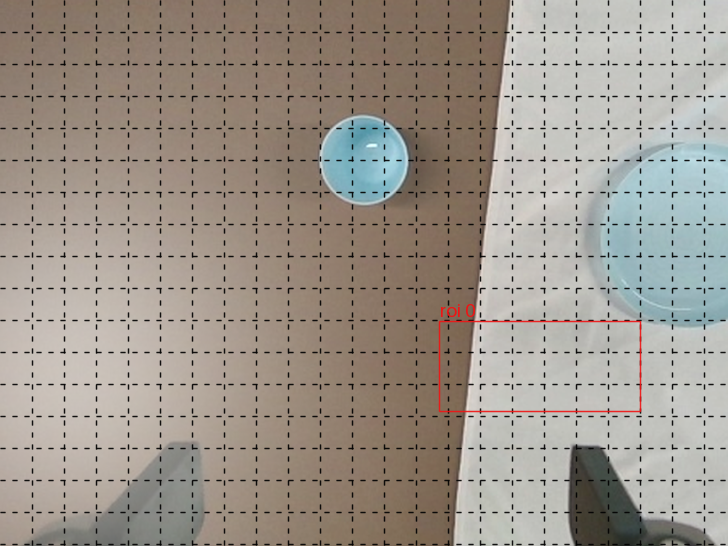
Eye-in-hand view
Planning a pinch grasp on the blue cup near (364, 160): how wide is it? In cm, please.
9
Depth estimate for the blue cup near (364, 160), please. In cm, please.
62
